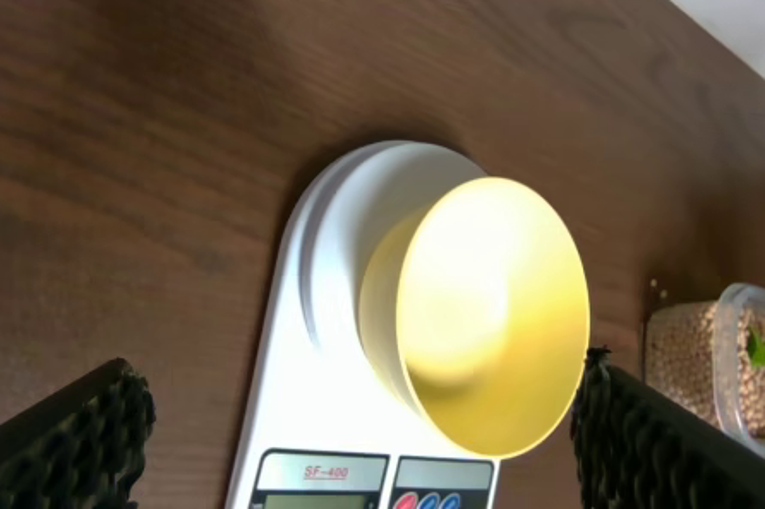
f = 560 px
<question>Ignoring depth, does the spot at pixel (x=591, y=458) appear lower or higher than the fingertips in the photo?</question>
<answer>The spot at pixel (x=591, y=458) is lower in the photo.</answer>
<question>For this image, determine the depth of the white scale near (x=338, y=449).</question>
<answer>25.5 centimetres, roughly.</answer>
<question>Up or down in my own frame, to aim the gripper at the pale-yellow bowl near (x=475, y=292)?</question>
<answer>Go down.</answer>
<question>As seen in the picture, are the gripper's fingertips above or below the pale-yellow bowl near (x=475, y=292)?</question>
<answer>The gripper's fingertips appear below the pale-yellow bowl near (x=475, y=292) in the picture.</answer>
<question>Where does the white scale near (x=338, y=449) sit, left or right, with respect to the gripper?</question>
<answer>Confirmed: left.</answer>
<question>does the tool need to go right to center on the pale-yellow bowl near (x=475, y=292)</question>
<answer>Yes.</answer>
